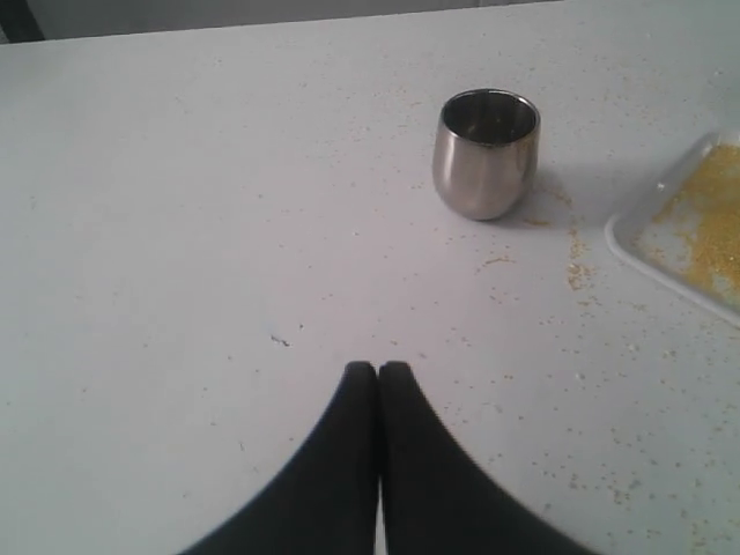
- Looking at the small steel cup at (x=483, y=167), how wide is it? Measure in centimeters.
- That'd be about 7.0 centimeters.
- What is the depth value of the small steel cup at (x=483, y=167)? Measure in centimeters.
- About 37.8 centimeters.
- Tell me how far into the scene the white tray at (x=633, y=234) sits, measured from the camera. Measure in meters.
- Approximately 0.409 meters.
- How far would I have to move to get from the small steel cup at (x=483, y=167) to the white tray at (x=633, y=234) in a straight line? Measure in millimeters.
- Roughly 124 millimeters in a straight line.
